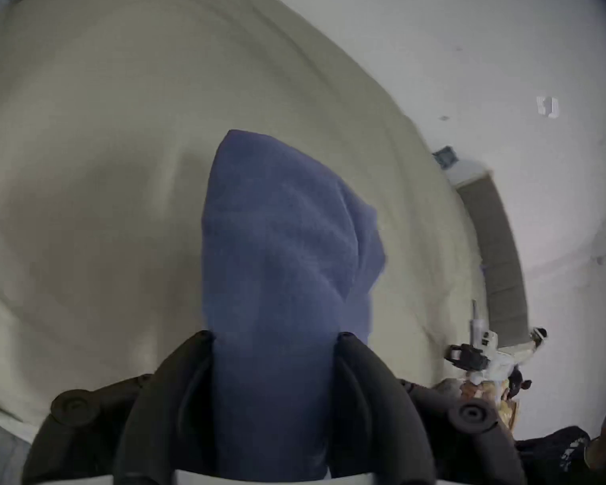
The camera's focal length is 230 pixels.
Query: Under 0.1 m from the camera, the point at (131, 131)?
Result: No
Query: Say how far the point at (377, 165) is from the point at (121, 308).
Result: ~0.43 m
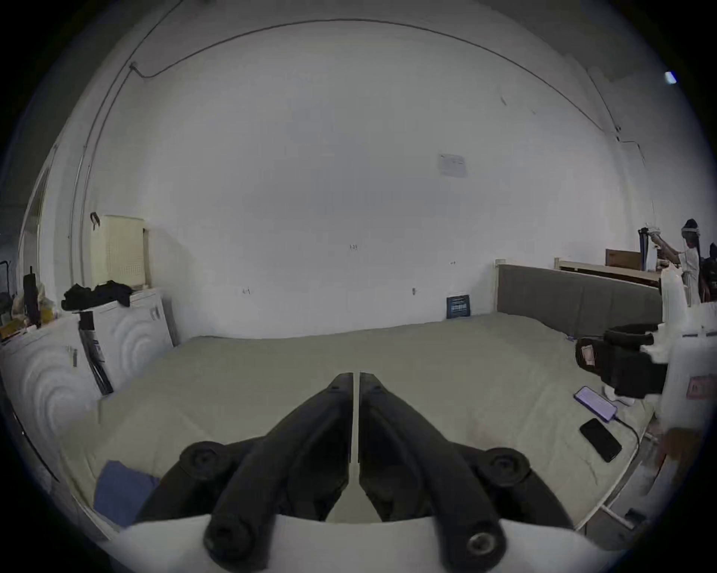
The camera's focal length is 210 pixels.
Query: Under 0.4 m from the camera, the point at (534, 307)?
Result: No
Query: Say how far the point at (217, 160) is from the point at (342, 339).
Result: ~1.32 m
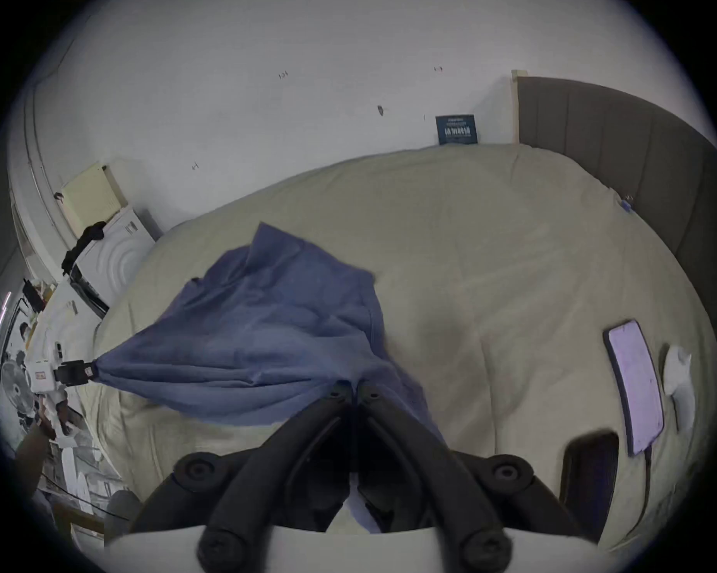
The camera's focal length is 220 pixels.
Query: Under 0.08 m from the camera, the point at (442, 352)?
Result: No
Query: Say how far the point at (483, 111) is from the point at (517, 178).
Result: ~0.58 m
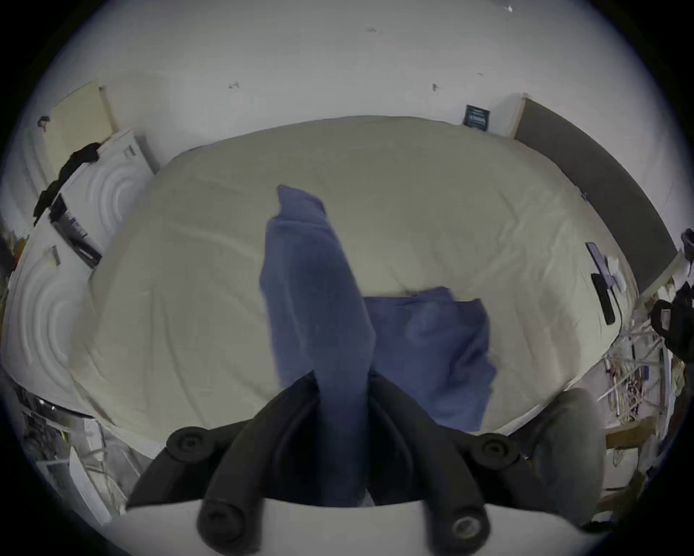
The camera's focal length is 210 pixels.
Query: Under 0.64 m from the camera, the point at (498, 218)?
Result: Yes
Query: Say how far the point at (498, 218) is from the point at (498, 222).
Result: ~0.02 m
